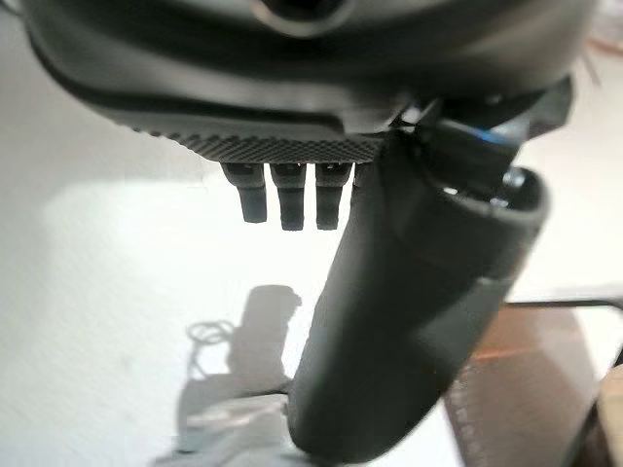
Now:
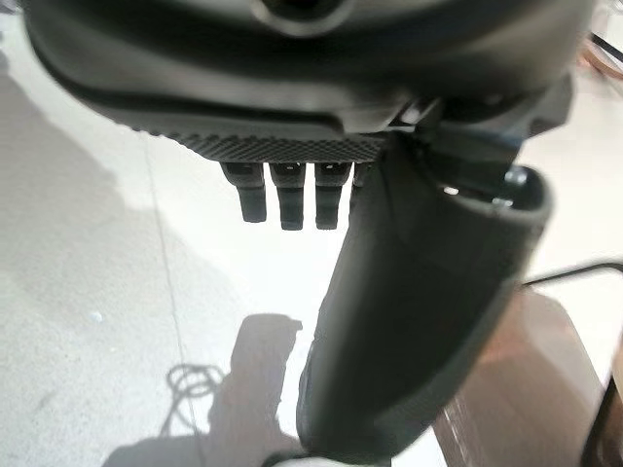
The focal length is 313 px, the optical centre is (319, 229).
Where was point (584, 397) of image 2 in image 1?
[580, 393]
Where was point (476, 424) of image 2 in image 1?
[479, 407]
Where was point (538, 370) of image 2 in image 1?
[541, 366]
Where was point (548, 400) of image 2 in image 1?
[546, 392]
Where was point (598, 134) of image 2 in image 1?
out of view
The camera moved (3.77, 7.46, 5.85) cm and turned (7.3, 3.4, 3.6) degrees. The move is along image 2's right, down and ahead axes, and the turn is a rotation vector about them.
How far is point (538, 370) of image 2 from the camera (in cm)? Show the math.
In image 1: (541, 366)
Lens distortion: small
Corrected for the turn = (541, 366) rotated by (-7.3, -3.4, -3.6) degrees = (536, 395)
Shift in y = 395 - 370 = 25 px
Pixels from centre = 395 - 229 = 166 px
Depth = (focal length * move down - pixels from centre * move ahead) / shift = (313 * 7.46 - 166 * 5.85) / 25 = (2334.98 - 971.1) / 25 = 1363.88 / 25 = 54.6 cm
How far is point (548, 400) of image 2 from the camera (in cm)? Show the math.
In image 1: (546, 392)
Lens distortion: small
Corrected for the turn = (546, 392) rotated by (-7.3, -3.4, -3.6) degrees = (545, 423)
Shift in y = 423 - 400 = 23 px
Pixels from centre = 423 - 229 = 194 px
Depth = (focal length * move down - pixels from centre * move ahead) / shift = (313 * 7.46 - 194 * 5.85) / 23 = (2334.98 - 1134.9) / 23 = 1200.08 / 23 = 52.2 cm
